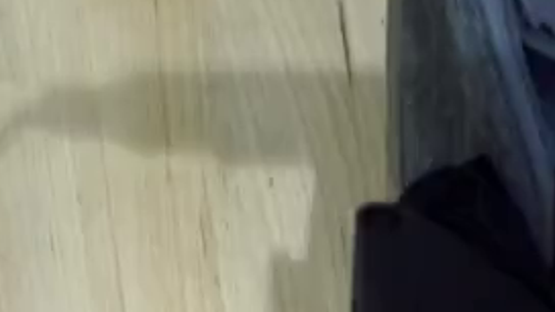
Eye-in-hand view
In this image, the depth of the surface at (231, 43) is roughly 27 centimetres.
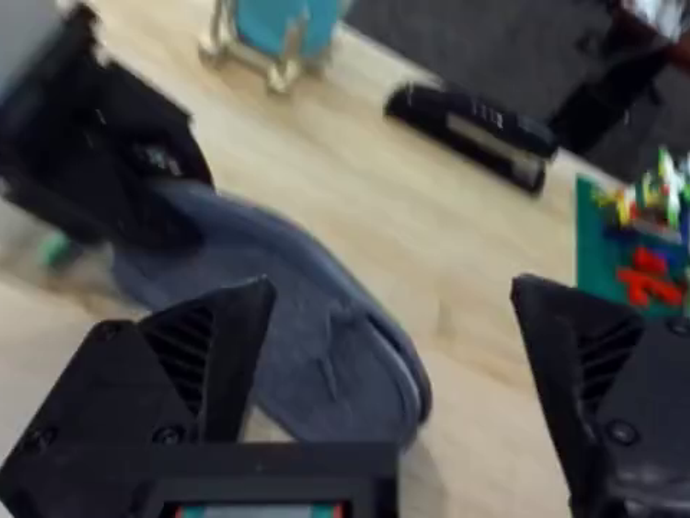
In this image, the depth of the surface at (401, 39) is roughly 211 centimetres.
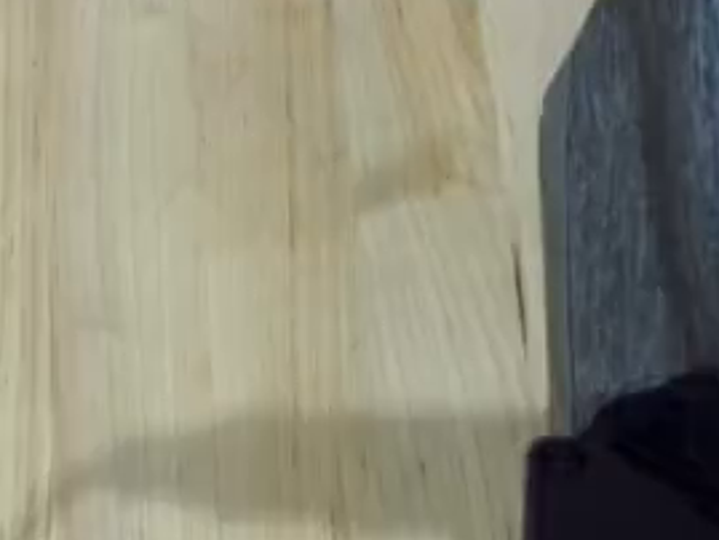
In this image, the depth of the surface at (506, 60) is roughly 31 centimetres.
